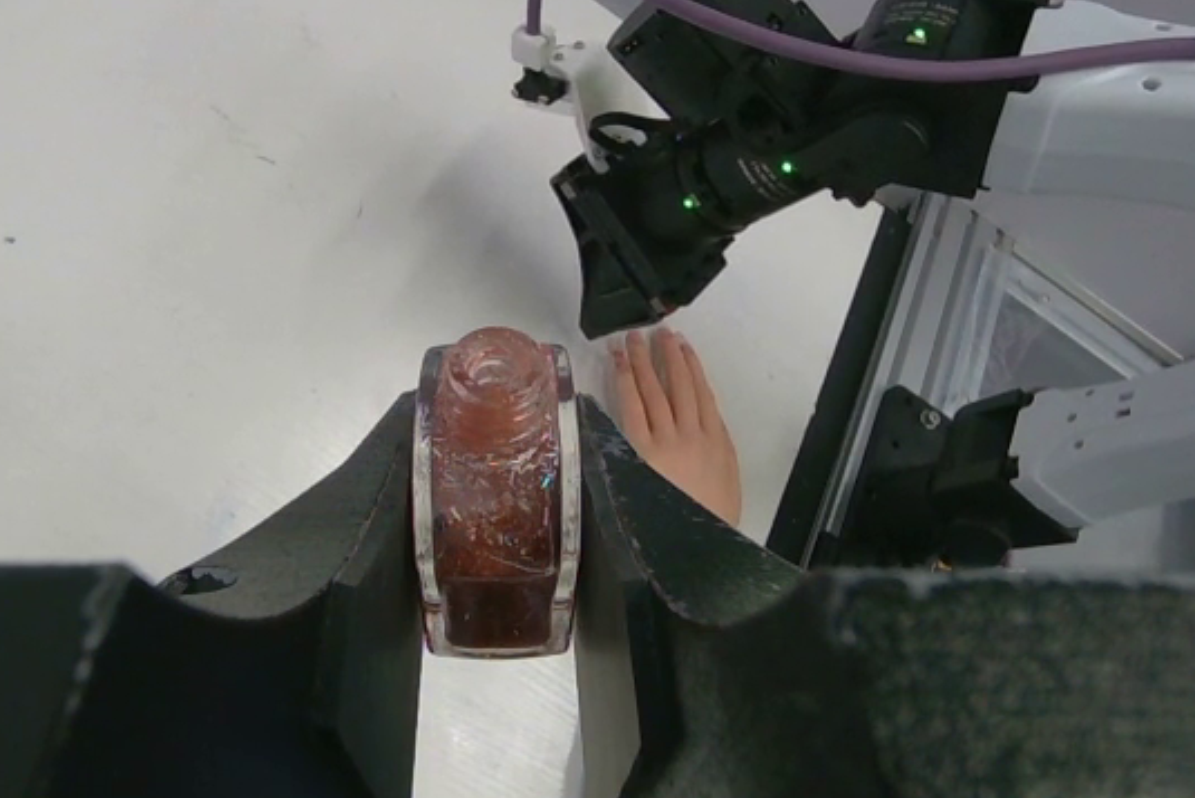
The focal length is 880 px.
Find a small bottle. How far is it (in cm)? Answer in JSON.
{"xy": [496, 434], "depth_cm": 11.5}
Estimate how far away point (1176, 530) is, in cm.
70.9
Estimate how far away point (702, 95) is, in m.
0.39
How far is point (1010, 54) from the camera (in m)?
0.33
